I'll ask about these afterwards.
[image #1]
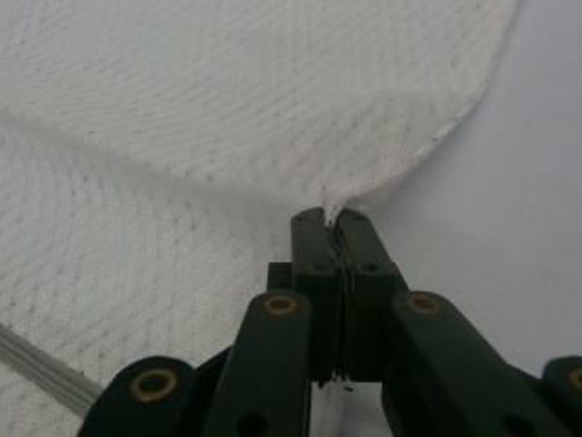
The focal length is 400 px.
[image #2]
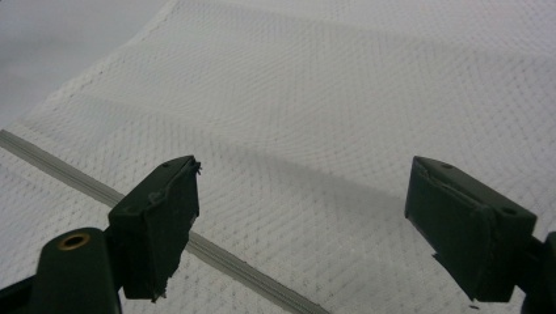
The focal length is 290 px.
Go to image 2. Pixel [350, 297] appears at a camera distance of 147mm.
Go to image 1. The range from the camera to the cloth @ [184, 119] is 163mm.
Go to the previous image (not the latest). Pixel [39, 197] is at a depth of 148mm.
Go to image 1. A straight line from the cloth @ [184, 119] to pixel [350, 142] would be 71mm long.
